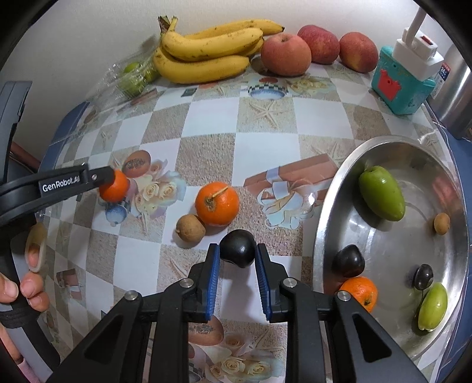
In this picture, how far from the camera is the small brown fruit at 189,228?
14.3 centimetres

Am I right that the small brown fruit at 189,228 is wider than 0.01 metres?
yes

